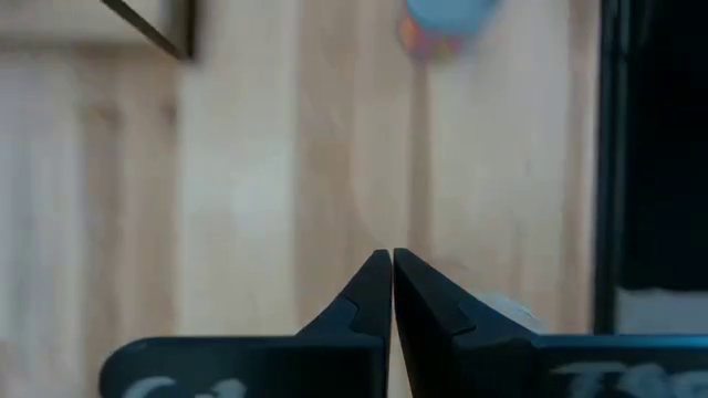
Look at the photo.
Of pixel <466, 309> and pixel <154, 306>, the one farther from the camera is pixel <154, 306>.
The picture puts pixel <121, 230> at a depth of 11.3 inches.
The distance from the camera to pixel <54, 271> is 11.3 inches.
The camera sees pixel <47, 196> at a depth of 11.3 inches.
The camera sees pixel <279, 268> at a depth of 11.3 inches.
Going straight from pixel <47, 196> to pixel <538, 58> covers 16.1 inches.
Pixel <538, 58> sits 11.1 inches from the camera.
